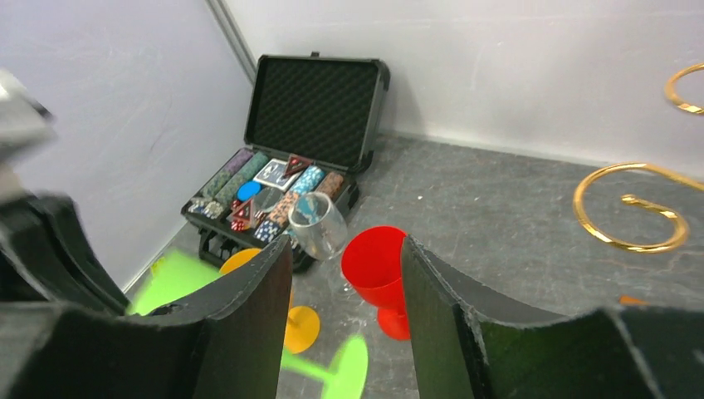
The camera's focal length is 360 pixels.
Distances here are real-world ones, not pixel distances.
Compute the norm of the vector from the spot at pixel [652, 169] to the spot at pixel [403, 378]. 0.491 m
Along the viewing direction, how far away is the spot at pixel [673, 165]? 0.555 m
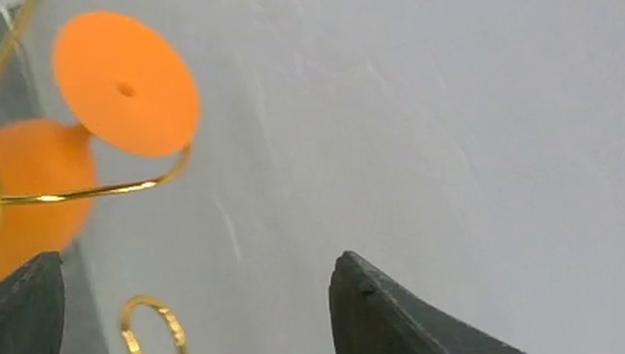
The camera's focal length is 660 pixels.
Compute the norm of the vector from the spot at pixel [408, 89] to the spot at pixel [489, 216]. 0.101 m
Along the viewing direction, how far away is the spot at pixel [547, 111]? 0.418 m
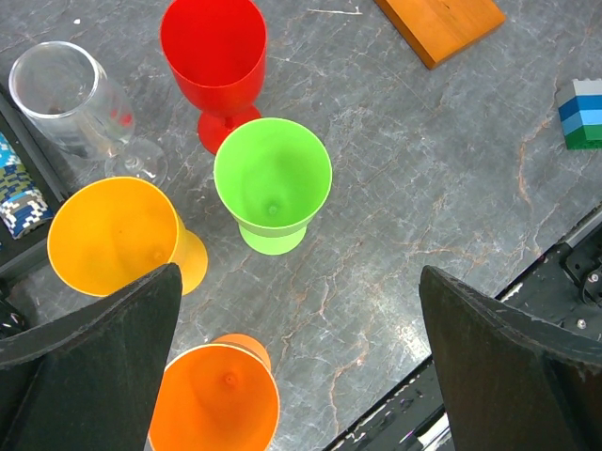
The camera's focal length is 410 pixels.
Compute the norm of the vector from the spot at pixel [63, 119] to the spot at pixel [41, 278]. 0.220 m
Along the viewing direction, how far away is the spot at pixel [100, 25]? 0.481 m
